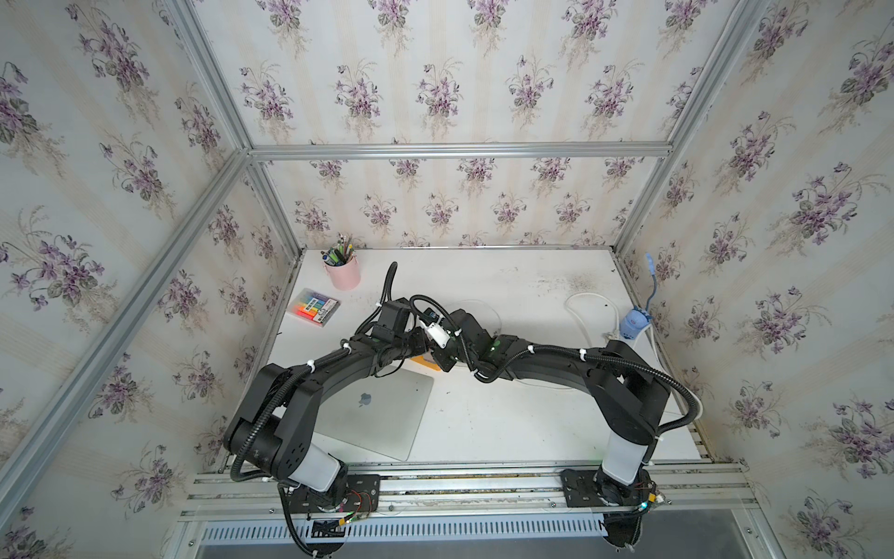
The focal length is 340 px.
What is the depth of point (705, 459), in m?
0.81
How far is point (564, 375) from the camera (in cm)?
53.6
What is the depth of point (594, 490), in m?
0.74
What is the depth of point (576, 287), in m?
1.12
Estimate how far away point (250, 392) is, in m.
0.46
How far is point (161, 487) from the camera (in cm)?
67.5
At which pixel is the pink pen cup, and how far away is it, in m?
(347, 277), 1.062 m
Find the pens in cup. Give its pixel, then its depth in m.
(338, 256), 1.025 m
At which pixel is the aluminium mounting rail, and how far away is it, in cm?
(703, 484), 76.7 cm
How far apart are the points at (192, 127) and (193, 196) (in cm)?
15.1
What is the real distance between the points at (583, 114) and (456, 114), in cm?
34.7
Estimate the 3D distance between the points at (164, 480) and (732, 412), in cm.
124.8
